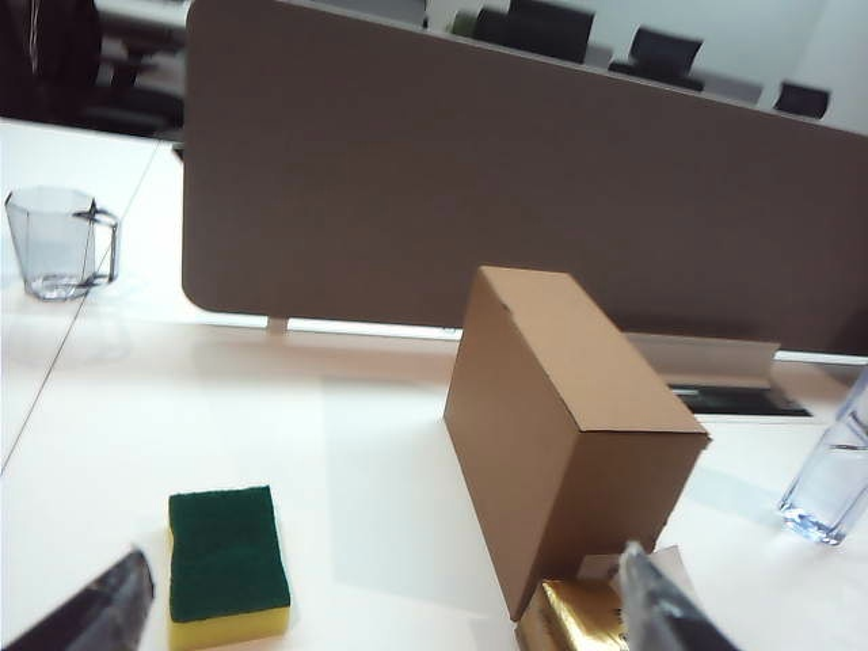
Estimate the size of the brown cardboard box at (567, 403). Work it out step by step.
Real size ~ 24.8 cm
Endpoints: (522, 269), (617, 552)
Size in pixels = sqrt((617 - 522)**2 + (552 - 269)**2) = 299 px
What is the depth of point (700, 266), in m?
0.792
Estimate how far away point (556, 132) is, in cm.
64.9
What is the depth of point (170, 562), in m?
0.419
